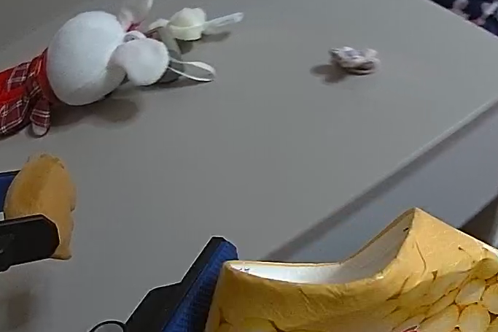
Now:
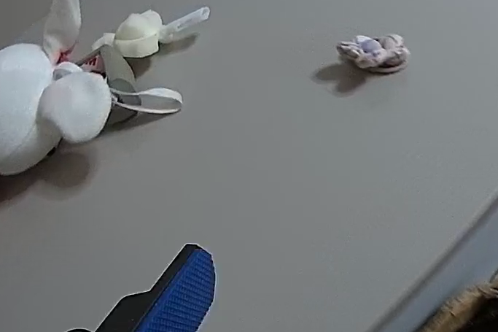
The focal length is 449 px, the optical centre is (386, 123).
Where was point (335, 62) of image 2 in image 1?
[327, 63]
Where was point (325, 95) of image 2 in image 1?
[316, 84]
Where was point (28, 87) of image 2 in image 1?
[105, 42]
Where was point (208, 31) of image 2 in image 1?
[239, 31]
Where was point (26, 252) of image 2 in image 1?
[75, 161]
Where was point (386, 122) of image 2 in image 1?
[354, 104]
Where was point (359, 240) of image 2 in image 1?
[322, 170]
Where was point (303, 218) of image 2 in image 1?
[288, 154]
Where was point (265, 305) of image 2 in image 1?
[253, 202]
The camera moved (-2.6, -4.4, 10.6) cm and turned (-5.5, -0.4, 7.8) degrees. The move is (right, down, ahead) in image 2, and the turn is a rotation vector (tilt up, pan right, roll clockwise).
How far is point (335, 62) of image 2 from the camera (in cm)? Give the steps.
Match in image 1: (327, 63)
Lens distortion: small
Corrected for the turn = (327, 63) rotated by (5.5, 0.4, -7.8) degrees = (319, 27)
Shift in y = 27 - 62 = -35 px
Pixels from centre = 27 - 123 = -96 px
Depth = (focal length * move down - pixels from centre * move ahead) / shift = (449 * (-4.4) - (-96) * 10.6) / (-35) = (-1975.6 - (-1017.6)) / (-35) = -958 / (-35) = 27.4 cm
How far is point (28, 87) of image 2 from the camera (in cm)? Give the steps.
Match in image 1: (105, 42)
Lens distortion: too large to triangulate
Depth by eye ≈ 20.3 cm
